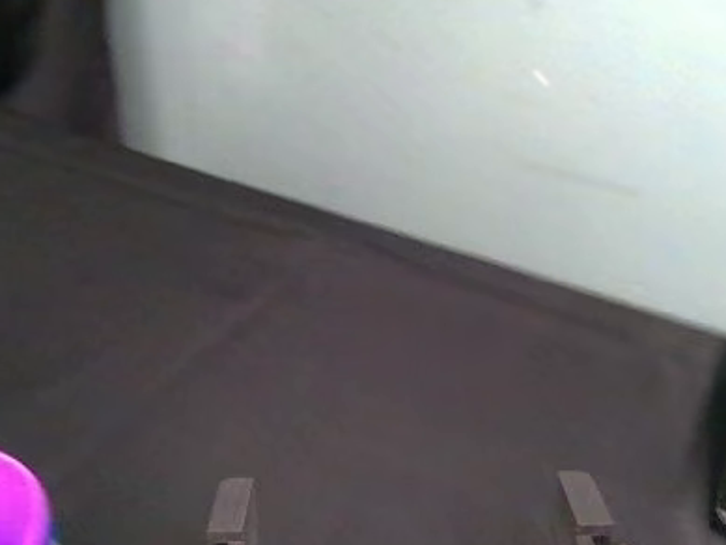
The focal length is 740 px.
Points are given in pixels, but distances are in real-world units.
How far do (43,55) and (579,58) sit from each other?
60.6 cm

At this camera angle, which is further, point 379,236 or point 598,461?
point 379,236

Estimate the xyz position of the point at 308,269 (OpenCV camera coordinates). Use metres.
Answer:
(-0.035, -0.002, 0.472)

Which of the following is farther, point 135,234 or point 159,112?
point 159,112

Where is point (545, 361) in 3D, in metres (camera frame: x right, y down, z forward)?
(0.099, 0.048, 0.401)

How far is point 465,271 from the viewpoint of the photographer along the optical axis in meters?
0.47

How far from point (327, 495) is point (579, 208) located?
1.603 feet

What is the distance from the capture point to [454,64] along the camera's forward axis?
2.377 ft

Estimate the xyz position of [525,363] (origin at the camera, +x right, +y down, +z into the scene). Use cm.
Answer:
(8.8, 4.9, 39.9)

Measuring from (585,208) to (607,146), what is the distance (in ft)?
0.22

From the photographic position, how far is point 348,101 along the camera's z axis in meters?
0.81

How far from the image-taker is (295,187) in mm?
912

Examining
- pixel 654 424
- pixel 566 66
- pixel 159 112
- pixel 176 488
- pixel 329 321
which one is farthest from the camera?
pixel 159 112

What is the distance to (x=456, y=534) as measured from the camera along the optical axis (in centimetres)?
30.6

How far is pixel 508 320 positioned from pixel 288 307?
0.13 metres

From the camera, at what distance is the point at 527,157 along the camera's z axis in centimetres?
72.8

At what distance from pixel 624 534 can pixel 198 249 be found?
1.021 feet

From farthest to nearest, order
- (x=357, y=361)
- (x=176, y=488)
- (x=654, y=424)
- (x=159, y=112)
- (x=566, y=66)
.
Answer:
(x=159, y=112) > (x=566, y=66) > (x=357, y=361) > (x=654, y=424) > (x=176, y=488)

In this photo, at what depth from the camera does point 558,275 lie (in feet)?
2.52

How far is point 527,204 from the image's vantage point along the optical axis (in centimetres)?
75.1

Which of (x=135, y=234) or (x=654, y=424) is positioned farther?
(x=135, y=234)

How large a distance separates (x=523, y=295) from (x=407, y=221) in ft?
1.31

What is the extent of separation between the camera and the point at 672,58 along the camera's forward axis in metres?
0.62
